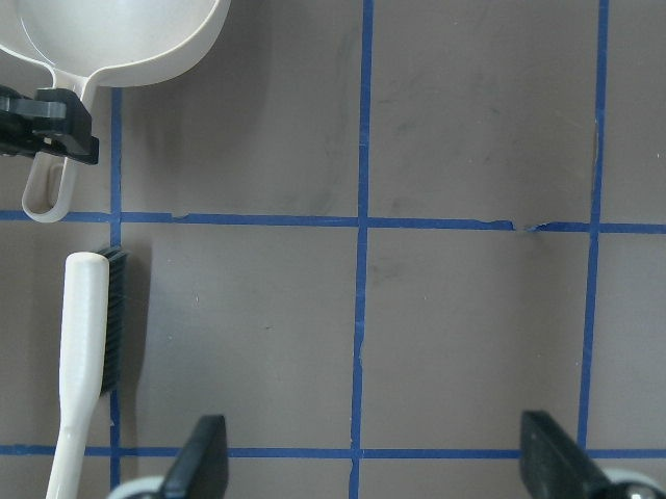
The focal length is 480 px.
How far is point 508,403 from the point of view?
495 millimetres

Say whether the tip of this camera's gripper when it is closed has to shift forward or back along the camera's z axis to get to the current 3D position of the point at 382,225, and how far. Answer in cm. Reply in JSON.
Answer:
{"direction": "forward", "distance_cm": 32.1}

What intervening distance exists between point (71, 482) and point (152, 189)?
0.272m

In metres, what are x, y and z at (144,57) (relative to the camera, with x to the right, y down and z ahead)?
(-0.188, -0.182, 0.463)

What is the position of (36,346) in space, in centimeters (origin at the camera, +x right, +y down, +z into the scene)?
(-30.2, 10.1, 47.9)

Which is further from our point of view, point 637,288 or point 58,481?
point 637,288

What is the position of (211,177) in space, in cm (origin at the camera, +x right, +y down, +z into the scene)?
(-12.5, -6.8, 47.3)

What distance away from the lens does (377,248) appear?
0.482 metres

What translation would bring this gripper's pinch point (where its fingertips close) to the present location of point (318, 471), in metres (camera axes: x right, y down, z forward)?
(-0.032, 0.172, 0.334)

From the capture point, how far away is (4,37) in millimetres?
424

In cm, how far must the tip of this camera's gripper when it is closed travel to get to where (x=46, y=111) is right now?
28.9

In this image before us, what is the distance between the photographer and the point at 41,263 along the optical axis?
47.3 cm

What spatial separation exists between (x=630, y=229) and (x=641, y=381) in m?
0.159

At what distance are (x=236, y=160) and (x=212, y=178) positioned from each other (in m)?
0.029

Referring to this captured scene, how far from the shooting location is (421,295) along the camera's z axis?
486 mm

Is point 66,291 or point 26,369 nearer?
point 66,291

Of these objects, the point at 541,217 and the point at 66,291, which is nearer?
the point at 66,291

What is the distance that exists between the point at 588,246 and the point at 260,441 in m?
0.388

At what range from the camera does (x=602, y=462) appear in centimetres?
50.2

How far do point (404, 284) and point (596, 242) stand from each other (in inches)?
7.90

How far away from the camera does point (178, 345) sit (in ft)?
1.582

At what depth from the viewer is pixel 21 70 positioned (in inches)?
18.12

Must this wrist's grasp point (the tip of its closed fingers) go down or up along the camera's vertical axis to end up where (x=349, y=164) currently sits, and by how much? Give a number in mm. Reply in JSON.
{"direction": "up", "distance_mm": 141}

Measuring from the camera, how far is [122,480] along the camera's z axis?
19.22 inches

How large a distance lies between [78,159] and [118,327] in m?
0.181
